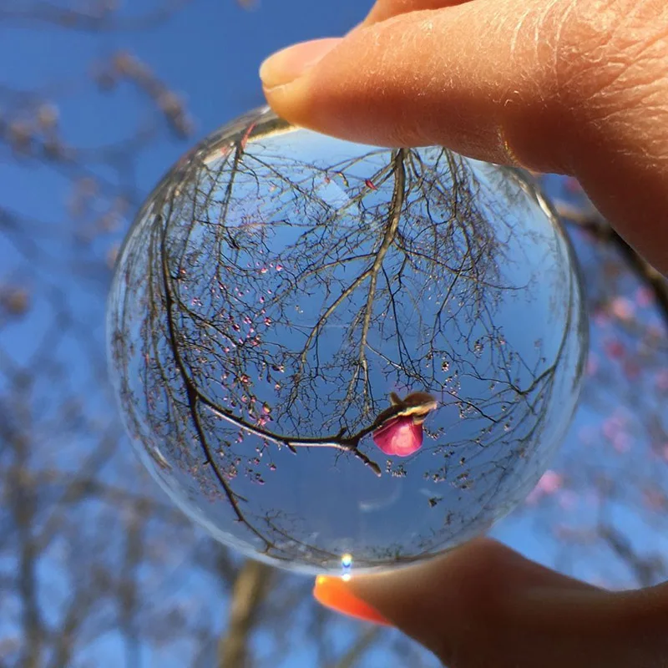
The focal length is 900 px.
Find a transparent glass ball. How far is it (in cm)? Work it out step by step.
Location: (345, 342)
Edge pixels: (111, 296), (575, 392)
Span in the image = √((575 − 111)² + (392 − 296)²) = 474 px
Actual span ≈ 6.0 cm
Distance from the camera = focal length × actual span / span in the image = 900 × 6.0 / 474 = 11.4 cm
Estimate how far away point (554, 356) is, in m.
0.119
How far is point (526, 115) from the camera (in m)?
0.112
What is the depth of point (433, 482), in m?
0.115
